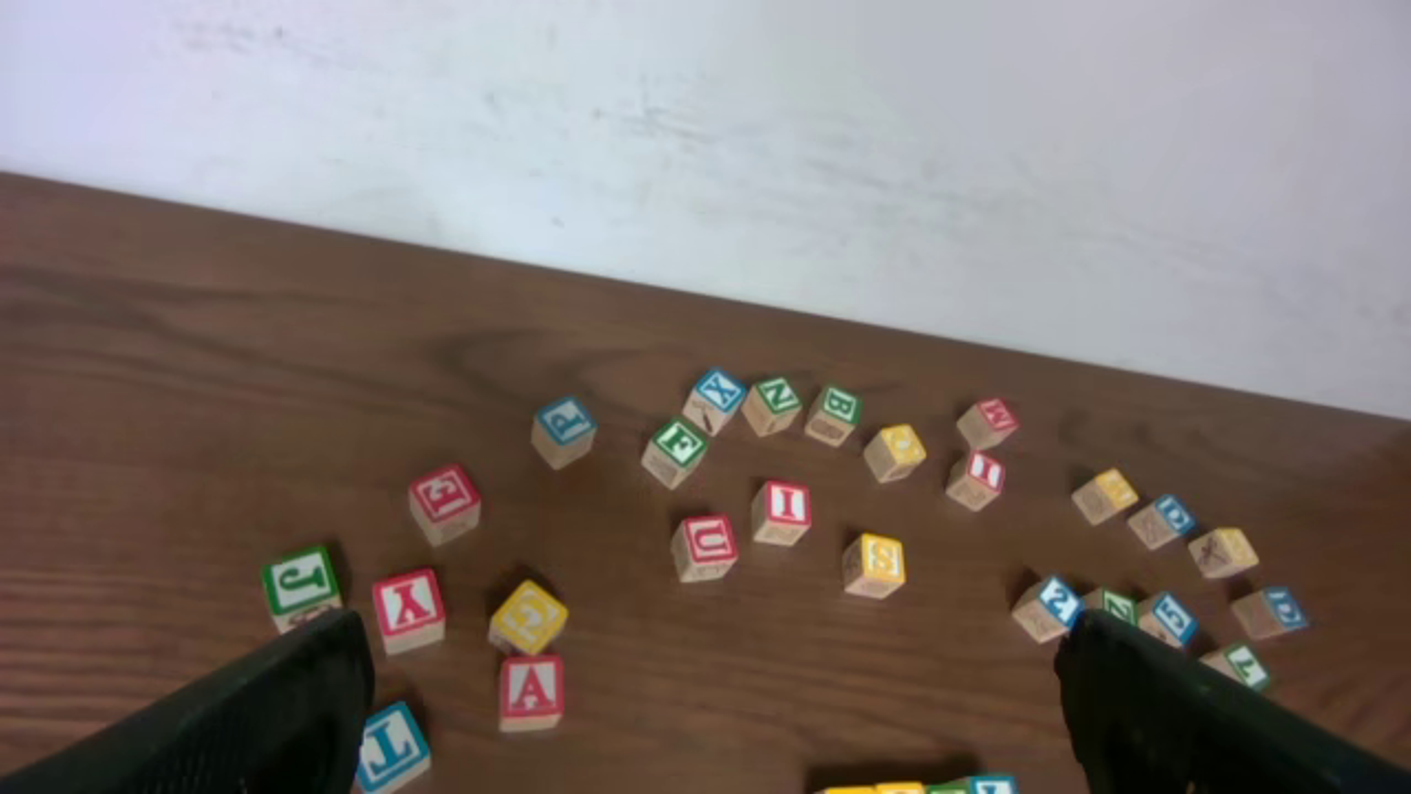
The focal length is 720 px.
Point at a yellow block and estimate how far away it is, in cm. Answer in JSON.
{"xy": [898, 437], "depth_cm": 53.6}
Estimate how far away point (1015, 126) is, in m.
0.496
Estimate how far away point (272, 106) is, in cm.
45.6
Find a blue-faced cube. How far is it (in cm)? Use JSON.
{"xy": [565, 428], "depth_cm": 45.4}
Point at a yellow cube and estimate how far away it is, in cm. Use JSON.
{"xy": [532, 616], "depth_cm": 38.2}
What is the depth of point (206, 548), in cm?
38.1
